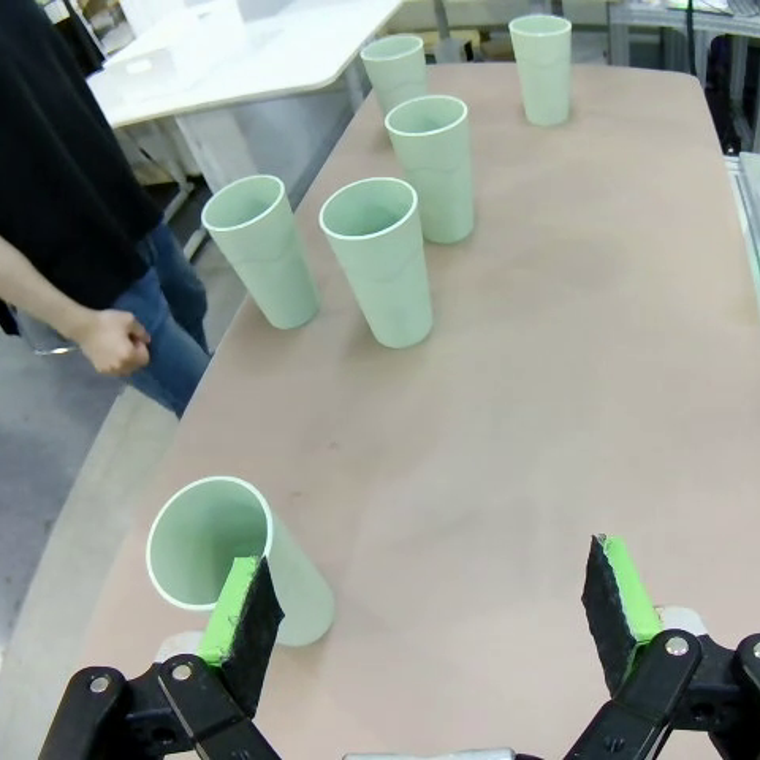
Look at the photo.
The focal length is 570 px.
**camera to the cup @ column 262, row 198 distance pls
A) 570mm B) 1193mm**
A

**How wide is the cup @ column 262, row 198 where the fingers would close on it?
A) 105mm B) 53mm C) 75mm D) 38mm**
C

